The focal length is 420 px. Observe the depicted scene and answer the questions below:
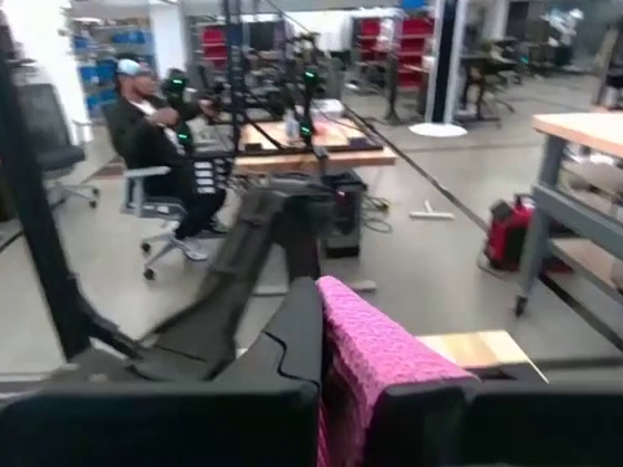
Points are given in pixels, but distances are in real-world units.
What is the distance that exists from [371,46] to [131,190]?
13.550 feet

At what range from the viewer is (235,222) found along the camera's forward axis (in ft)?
1.362

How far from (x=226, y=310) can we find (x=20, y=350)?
2234mm

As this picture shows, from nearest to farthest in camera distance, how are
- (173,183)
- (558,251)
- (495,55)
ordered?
(558,251), (173,183), (495,55)

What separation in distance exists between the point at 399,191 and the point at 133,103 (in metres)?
2.497

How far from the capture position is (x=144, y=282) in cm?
259.2

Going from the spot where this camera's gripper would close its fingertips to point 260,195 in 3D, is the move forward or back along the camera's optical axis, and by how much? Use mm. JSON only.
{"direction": "forward", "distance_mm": 324}

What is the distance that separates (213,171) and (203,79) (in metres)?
0.858

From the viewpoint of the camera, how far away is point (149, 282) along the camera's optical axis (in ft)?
8.501

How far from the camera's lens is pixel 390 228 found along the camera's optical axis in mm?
3249

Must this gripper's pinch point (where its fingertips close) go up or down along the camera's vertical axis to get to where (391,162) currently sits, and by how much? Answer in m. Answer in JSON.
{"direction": "up", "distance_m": 0.364}

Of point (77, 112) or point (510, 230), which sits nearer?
point (510, 230)

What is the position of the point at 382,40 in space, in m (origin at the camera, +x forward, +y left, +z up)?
(5.447, -0.903, 2.497)

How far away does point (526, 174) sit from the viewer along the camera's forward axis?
13.674ft

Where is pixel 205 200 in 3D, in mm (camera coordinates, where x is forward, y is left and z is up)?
(2379, 618, 193)

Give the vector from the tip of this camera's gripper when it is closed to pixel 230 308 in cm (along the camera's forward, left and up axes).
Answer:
(24.9, 7.3, -4.7)

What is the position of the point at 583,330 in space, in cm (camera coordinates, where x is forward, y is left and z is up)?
(215.9, -133.4, -47.6)

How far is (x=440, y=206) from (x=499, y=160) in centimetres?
151.5

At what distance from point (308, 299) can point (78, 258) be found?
3267mm

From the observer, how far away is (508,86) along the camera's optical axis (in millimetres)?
5805

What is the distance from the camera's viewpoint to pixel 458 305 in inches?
93.20

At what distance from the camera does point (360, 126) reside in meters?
2.541

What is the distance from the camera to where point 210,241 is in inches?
115.29

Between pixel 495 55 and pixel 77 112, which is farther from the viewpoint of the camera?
pixel 495 55

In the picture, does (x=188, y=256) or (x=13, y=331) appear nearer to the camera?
(x=13, y=331)

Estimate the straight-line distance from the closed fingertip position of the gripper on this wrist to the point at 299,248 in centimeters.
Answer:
40.9

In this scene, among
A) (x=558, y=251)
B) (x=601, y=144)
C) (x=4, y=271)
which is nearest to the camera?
(x=601, y=144)
